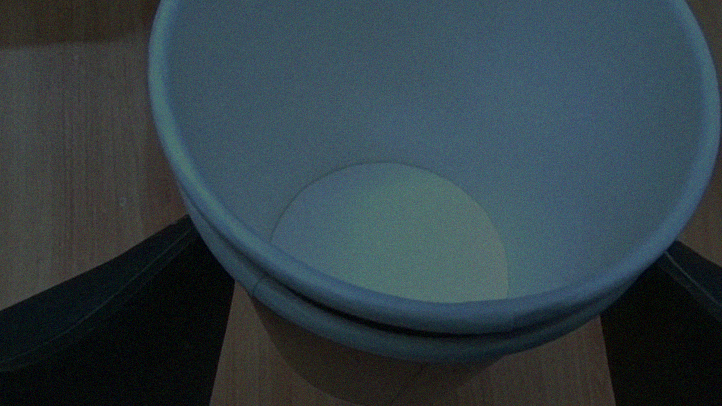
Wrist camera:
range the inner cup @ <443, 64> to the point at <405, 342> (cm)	7.9
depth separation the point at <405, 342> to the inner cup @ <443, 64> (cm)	6.2
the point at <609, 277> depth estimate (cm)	9.1
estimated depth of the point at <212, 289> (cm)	14.0
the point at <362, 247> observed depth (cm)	16.4
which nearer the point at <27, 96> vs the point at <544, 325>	point at <544, 325>
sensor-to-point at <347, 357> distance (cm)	10.6
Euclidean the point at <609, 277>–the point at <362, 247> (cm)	8.0
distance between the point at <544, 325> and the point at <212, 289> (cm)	7.0
